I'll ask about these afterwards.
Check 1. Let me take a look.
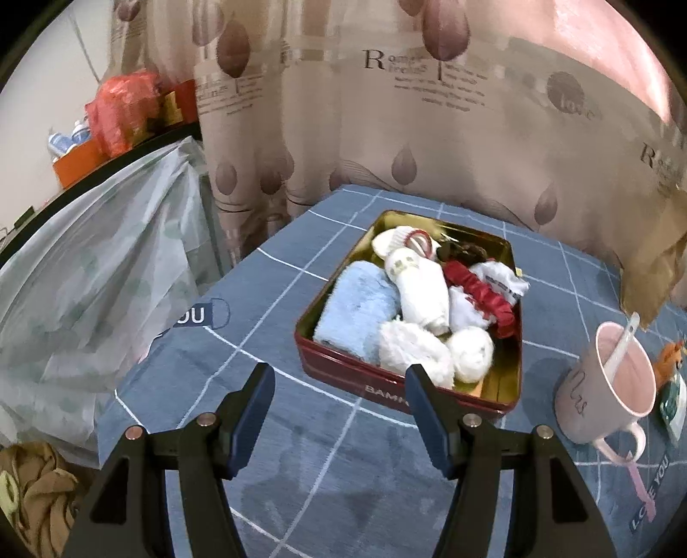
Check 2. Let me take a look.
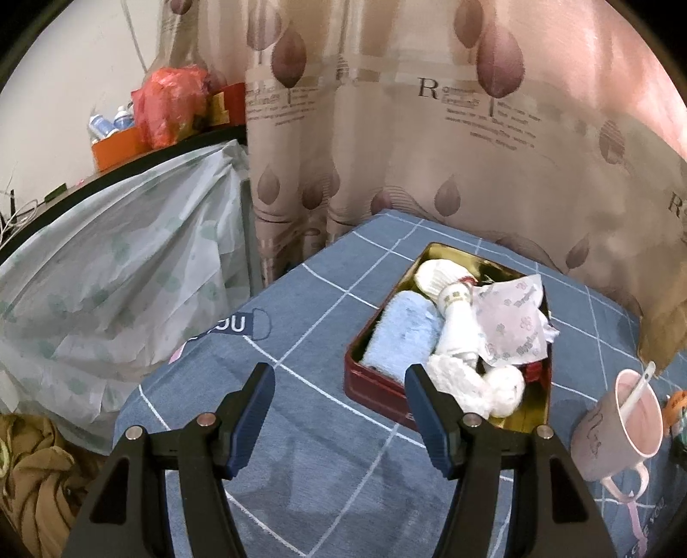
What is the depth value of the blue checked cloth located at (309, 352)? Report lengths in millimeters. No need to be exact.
253 mm

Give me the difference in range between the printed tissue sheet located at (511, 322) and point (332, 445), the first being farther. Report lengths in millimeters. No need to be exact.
30 mm

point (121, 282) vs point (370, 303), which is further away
point (121, 282)

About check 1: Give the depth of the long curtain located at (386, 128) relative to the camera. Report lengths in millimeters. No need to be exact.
408 mm

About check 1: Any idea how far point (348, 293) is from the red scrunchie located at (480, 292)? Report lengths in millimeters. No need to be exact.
127 mm

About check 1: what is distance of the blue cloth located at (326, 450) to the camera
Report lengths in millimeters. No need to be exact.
168 mm

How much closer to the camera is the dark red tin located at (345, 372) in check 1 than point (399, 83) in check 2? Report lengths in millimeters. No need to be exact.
180 mm

